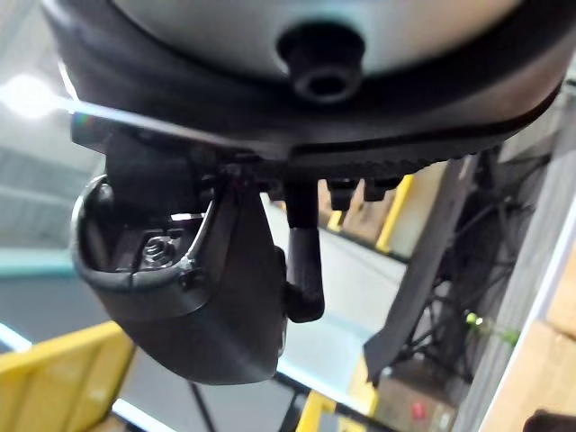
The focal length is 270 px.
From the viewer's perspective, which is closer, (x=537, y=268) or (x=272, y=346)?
(x=272, y=346)

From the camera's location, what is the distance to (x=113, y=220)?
2.37 inches

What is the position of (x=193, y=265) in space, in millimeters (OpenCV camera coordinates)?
(-19, 8, 51)

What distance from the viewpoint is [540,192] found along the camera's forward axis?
121.8 cm

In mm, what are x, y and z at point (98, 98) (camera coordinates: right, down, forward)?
(-36, -23, 50)

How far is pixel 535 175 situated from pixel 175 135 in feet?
5.629

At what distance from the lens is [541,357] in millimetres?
302

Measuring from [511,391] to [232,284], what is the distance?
0.428 metres

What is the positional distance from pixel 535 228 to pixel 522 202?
19.0 cm

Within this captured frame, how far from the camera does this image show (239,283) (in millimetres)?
65

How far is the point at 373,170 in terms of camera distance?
7.5 cm

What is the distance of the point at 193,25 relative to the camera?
0.139ft

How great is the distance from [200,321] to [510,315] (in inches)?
56.76

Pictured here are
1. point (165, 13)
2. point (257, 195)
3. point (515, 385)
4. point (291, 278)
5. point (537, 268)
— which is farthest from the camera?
point (537, 268)

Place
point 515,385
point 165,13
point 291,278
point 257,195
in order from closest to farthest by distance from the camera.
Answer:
point 165,13, point 257,195, point 291,278, point 515,385

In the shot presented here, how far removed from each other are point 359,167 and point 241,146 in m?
0.034

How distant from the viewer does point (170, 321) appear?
5.6 cm

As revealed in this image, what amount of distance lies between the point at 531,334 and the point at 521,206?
1.279 meters

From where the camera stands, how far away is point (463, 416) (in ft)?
3.753

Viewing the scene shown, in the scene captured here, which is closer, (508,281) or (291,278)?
(291,278)

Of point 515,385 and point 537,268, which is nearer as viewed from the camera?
point 515,385

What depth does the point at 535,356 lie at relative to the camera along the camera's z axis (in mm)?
310

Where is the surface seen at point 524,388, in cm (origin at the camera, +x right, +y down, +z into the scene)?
(26.5, 19.4, 30.9)
